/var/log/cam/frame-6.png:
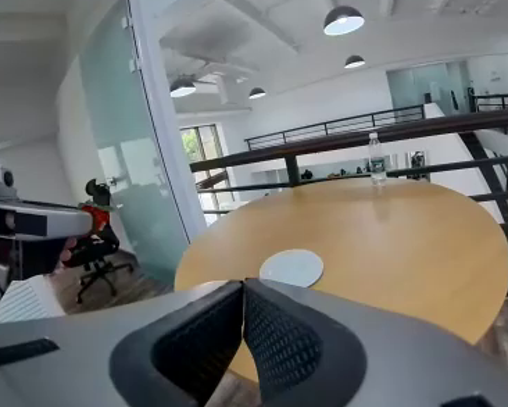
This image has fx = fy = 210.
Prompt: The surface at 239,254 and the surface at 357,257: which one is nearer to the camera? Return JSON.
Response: {"result": "surface at 357,257"}

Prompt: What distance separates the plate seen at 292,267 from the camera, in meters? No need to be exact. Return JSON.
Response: {"result_m": 0.5}

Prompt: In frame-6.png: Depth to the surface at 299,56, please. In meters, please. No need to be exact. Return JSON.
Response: {"result_m": 5.2}

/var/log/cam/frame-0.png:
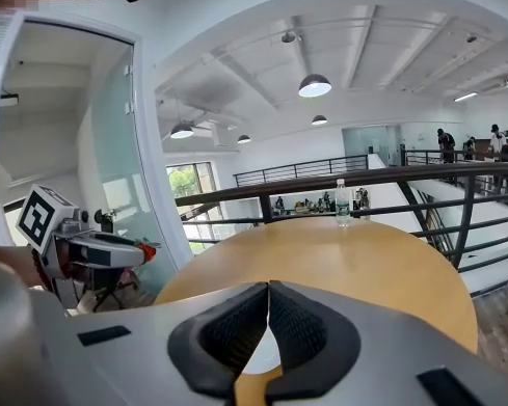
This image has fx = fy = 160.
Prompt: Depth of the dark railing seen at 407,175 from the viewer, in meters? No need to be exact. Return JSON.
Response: {"result_m": 0.6}

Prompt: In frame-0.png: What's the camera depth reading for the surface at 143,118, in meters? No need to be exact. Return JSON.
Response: {"result_m": 1.0}

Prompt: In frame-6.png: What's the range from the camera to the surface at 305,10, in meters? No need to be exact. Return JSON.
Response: {"result_m": 3.4}

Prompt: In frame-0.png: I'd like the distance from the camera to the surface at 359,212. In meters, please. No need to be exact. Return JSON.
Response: {"result_m": 0.8}

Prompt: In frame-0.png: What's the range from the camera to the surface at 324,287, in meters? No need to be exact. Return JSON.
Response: {"result_m": 0.4}

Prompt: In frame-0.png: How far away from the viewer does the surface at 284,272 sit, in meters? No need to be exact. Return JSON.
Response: {"result_m": 0.5}

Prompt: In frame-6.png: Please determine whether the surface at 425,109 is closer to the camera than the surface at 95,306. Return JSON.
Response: {"result": false}

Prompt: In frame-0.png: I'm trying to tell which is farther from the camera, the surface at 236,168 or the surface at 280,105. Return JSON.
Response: {"result": "surface at 236,168"}

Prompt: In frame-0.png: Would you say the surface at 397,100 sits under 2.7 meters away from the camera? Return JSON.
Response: {"result": false}

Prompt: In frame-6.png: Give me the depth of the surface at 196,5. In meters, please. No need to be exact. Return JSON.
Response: {"result_m": 1.1}

